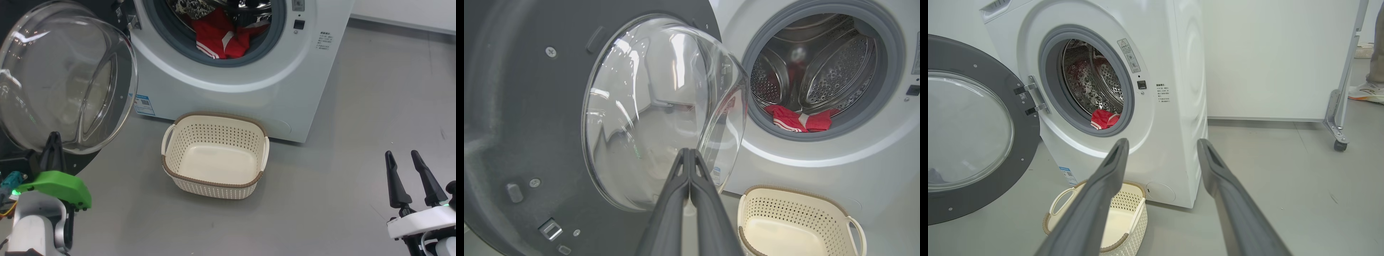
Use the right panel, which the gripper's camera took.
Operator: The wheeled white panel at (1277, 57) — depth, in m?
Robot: The wheeled white panel at (1277, 57) lies at roughly 0.767 meters from the camera.
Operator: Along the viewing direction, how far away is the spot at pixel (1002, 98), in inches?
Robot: The distance between the lens and the spot at pixel (1002, 98) is 18.9 inches.
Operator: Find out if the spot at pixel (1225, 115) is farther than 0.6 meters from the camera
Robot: yep
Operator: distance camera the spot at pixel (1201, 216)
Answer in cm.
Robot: Measured from the camera, the spot at pixel (1201, 216) is 61.0 centimeters away.
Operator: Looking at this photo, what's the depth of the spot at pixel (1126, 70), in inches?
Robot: In this image, the depth of the spot at pixel (1126, 70) is roughly 17.2 inches.
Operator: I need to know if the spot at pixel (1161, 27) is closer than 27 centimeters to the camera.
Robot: nope
